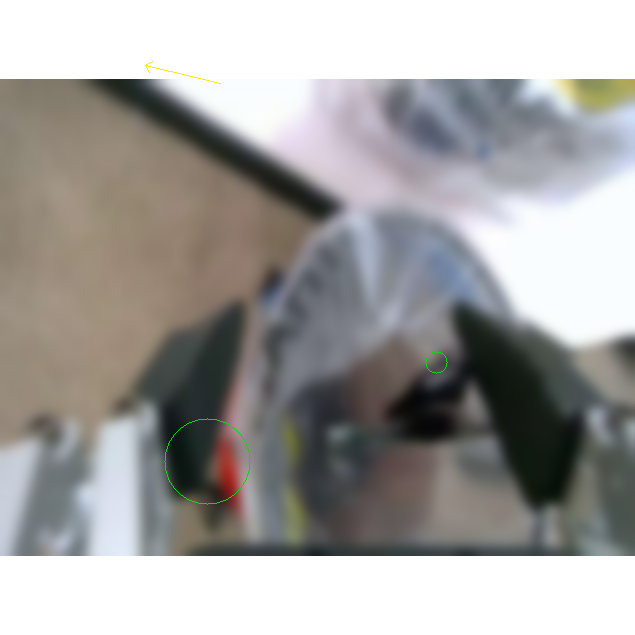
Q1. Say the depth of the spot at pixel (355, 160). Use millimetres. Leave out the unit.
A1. 432

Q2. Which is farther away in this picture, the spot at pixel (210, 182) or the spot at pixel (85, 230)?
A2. spot at pixel (210, 182)

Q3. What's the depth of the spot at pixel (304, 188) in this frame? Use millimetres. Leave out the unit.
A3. 488

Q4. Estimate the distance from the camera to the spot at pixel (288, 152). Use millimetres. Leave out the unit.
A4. 445

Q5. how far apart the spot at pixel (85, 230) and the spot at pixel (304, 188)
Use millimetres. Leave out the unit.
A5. 271

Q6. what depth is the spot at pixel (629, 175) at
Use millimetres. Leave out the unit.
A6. 371

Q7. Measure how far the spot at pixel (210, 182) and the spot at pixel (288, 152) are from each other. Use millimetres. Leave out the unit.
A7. 112

